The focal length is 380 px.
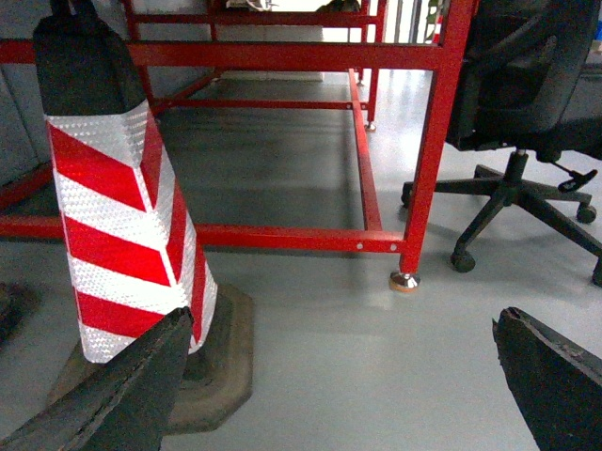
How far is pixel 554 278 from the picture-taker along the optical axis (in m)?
1.023

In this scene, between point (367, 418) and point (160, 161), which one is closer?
point (160, 161)

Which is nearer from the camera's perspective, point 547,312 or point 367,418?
point 367,418

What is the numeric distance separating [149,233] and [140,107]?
7.29 inches

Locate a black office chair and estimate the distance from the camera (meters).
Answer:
(517, 113), 0.854 meters

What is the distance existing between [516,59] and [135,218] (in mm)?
887

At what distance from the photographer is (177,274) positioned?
2.027 feet

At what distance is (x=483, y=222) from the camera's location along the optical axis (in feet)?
3.482

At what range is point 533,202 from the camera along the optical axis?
110.3 centimetres

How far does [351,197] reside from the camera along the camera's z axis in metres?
1.421

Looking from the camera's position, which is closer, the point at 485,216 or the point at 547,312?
the point at 547,312

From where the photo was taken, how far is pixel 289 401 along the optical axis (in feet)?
2.341

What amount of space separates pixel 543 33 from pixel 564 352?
36.82 inches

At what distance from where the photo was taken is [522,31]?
0.800 m

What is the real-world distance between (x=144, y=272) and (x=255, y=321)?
1.156 feet

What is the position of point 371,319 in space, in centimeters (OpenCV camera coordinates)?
(14.9, 20.3, 89.5)

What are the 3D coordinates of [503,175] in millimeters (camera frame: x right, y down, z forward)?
(607, -184, 1170)

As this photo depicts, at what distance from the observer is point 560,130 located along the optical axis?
0.834 m
